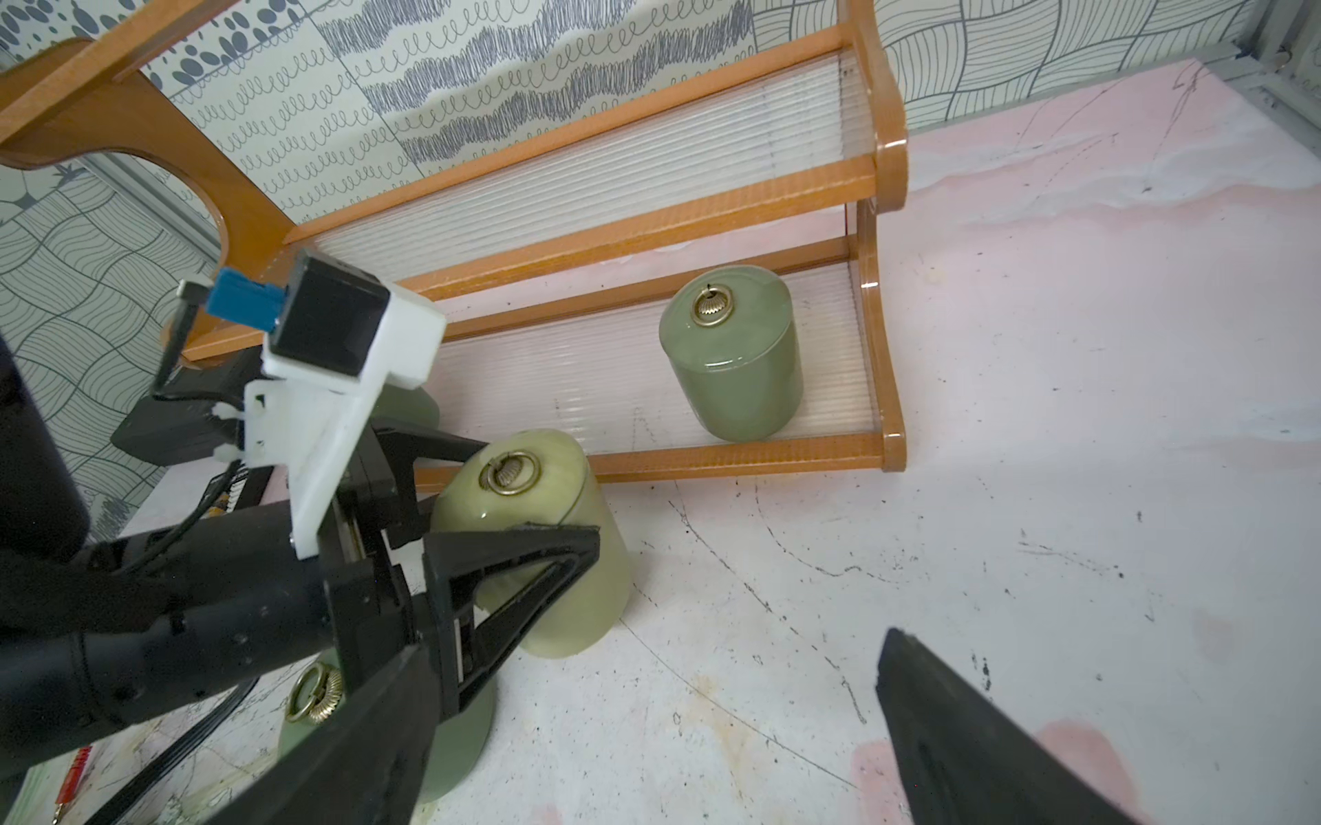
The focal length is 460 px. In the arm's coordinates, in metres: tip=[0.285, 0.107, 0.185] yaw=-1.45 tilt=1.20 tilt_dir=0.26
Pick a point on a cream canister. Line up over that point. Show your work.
Cream canister: at (572, 501)
Going straight down, the gripper lands at: (778, 762)
Error right in the image ≈ -0.064 m
Error up in the image ≈ 0.081 m
Image right, in the arm's axes = (cos(yaw), sin(yaw)) = (cos(-1.45), sin(-1.45)) = (0.121, -0.993)
Image up, in the arm's axes = (-sin(yaw), cos(yaw)) = (0.993, 0.121)
Move = error right × image right + error up × image up = -0.064 × (0.121, -0.993) + 0.081 × (0.993, 0.121) = (0.073, 0.073) m
New position = tip + move = (0.285, 0.107) + (0.073, 0.073) = (0.358, 0.180) m
Distance to move = √(0.073² + 0.073²) = 0.103 m
Lined up before the move (within 0.02 m)? 0.103 ≥ 0.02, so no
